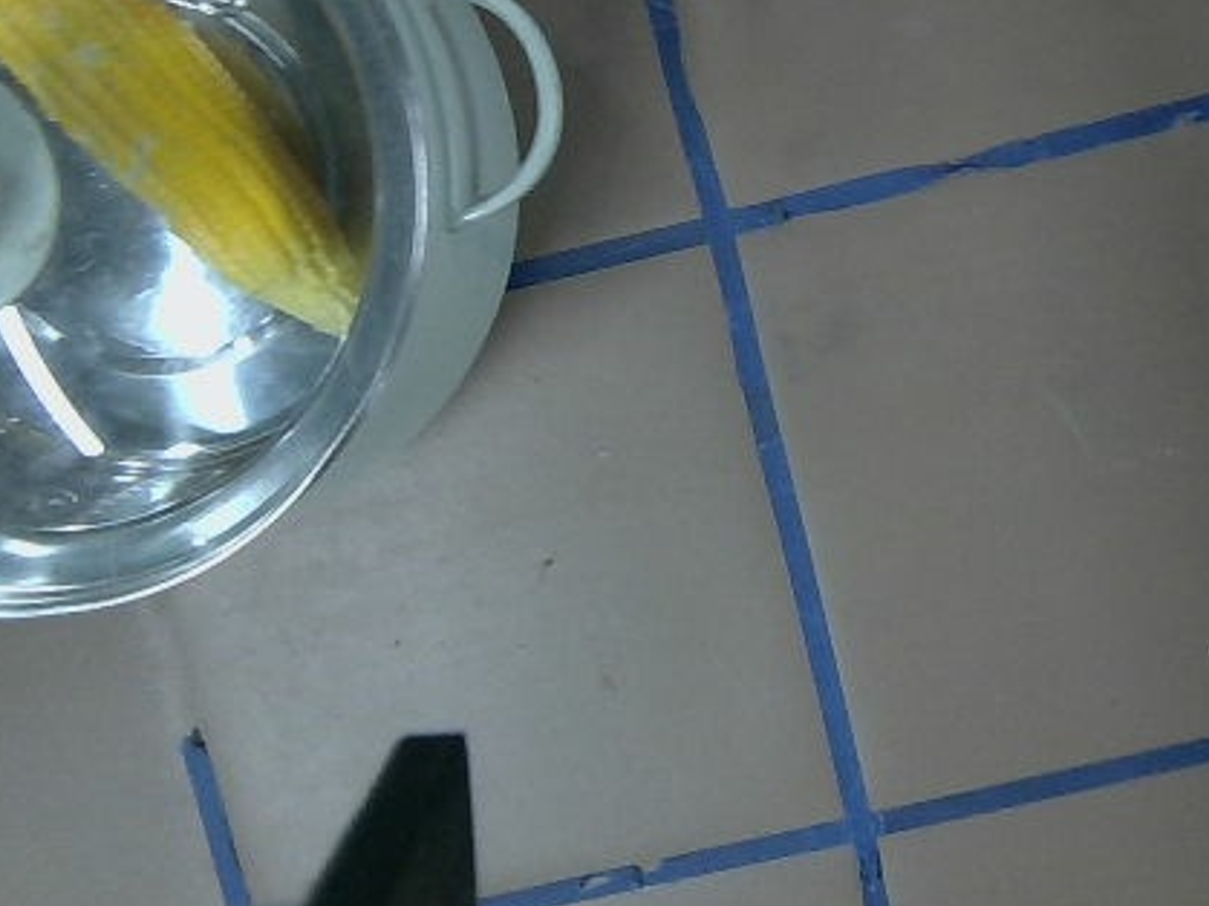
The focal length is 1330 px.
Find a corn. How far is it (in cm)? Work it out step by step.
Location: (108, 62)
Edge pixels: (95, 160), (212, 53)
Apparent span = sqrt((212 - 95)^2 + (160 - 53)^2) = 159 px
True span ≈ 4.8 cm
Distance from the camera = focal length * true span / apparent span = 1330 * 4.8 / 159 = 40.2 cm
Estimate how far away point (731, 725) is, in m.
0.514
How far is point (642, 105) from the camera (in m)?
0.495
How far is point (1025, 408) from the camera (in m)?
0.503
